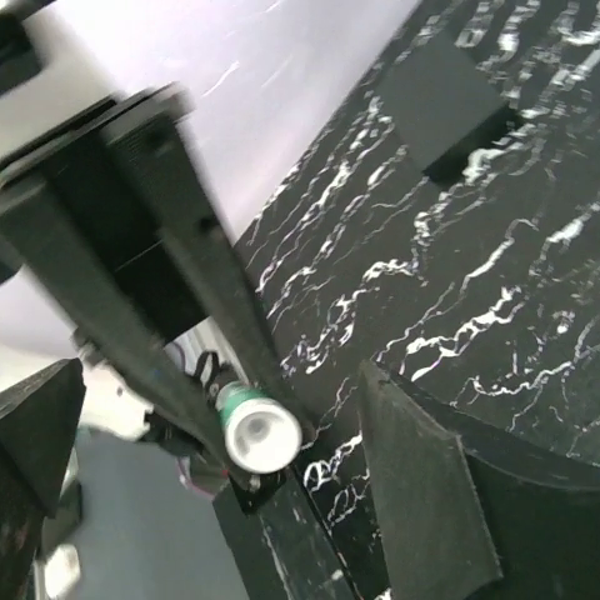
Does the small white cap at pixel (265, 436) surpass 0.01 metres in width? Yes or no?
yes
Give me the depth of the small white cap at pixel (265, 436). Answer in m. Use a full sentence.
By my estimate, the small white cap at pixel (265, 436) is 0.159 metres from the camera.
